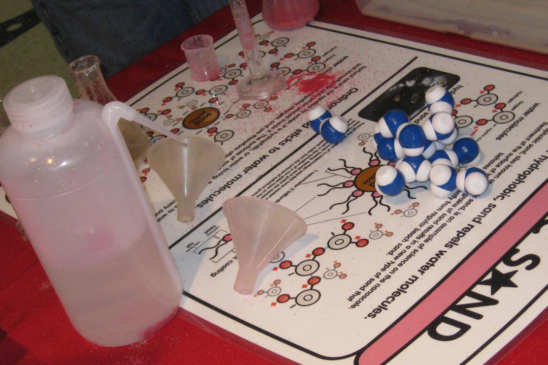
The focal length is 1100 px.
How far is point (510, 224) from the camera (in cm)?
77.9
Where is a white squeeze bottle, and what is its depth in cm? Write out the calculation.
Position in the image: (86, 213)
Edge pixels: (27, 81), (143, 338)
Span in pixels = √((143 - 27)² + (338 - 81)²) = 282 px
Real span ≈ 18.0 cm
Distance from the camera = focal length × real span / span in pixels = 1100 × 18.0 / 282 = 70.2 cm
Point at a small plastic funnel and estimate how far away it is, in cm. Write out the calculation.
Position in the image: (259, 235)
Edge pixels: (241, 292), (269, 201)
Span in pixels = √((269 - 241)² + (292 - 201)²) = 95 px
Real span ≈ 7.0 cm
Distance from the camera = focal length × real span / span in pixels = 1100 × 7.0 / 95 = 81.1 cm
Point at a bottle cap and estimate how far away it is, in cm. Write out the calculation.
Position in the image: (38, 104)
Edge pixels: (7, 114), (69, 92)
Span in pixels = √((69 - 7)² + (114 - 92)²) = 66 px
Real span ≈ 4.0 cm
Distance from the camera = focal length × real span / span in pixels = 1100 × 4.0 / 66 = 66.7 cm
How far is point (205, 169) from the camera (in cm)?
89.5
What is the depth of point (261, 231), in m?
0.813
